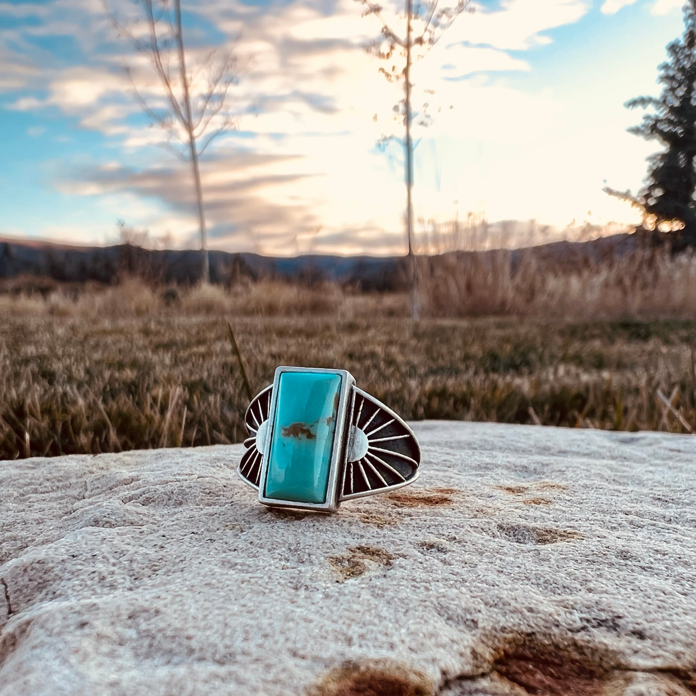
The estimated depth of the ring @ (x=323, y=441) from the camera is 5.2 inches.
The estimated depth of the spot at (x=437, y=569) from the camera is 4.4 inches.
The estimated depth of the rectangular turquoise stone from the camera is 5.2 inches.
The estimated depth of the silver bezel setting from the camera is 5.1 inches.
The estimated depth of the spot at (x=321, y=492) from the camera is 5.1 inches.
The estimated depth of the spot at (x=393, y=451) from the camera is 5.3 inches.
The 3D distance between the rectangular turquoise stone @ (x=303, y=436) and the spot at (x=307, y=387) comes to 0.3 inches.
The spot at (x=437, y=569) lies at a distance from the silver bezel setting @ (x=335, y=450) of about 1.0 inches.
